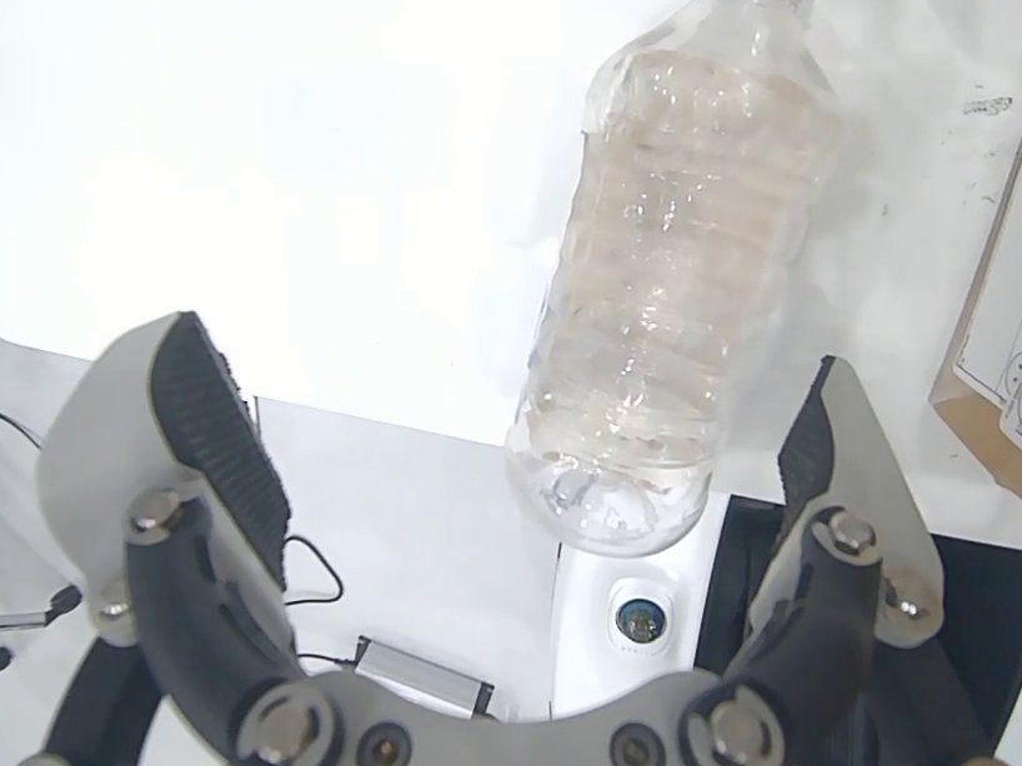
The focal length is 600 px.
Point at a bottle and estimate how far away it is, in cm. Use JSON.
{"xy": [715, 121], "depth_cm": 13.8}
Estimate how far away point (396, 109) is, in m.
0.21
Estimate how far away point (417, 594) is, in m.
1.12
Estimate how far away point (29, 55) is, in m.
0.23
